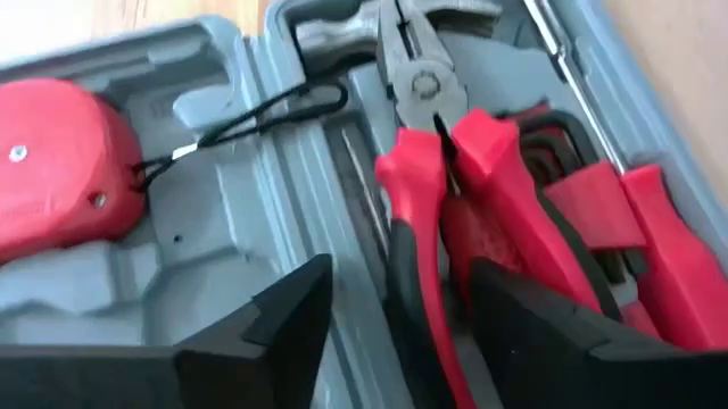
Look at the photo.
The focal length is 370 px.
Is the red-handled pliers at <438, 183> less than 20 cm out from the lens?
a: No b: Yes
b: Yes

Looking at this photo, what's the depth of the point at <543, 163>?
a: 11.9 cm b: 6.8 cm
a: 11.9 cm

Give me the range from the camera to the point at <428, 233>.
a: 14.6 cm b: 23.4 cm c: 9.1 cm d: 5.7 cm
c: 9.1 cm

